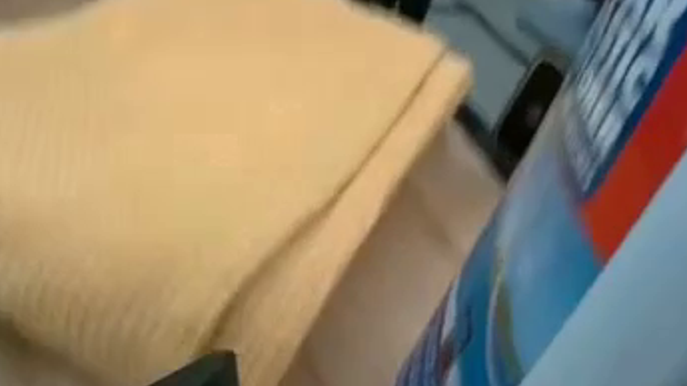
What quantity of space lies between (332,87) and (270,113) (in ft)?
0.088

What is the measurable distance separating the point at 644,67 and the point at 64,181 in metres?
0.133

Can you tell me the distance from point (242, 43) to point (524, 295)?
0.568 feet

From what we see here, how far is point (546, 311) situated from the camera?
0.083 meters

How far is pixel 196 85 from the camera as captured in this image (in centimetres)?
21.3

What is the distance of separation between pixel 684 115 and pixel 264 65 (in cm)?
17.9

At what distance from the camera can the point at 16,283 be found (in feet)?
0.444

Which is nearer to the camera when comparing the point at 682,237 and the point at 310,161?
the point at 682,237

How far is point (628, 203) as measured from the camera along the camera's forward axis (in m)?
0.071

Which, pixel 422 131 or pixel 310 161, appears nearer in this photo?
pixel 310 161

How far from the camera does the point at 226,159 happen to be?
18.4cm

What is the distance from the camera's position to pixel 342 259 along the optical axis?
167 millimetres

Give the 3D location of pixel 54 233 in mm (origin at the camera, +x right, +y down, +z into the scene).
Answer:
(-63, 9, 144)

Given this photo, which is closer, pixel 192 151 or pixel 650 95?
pixel 650 95

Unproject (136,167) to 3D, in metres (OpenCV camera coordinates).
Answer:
(-0.053, -0.006, 0.171)

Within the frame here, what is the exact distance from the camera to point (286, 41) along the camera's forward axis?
9.42 inches

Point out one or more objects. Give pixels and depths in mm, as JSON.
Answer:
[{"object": "bottle", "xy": [670, 209], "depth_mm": 67}]

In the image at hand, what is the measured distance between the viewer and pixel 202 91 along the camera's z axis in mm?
212
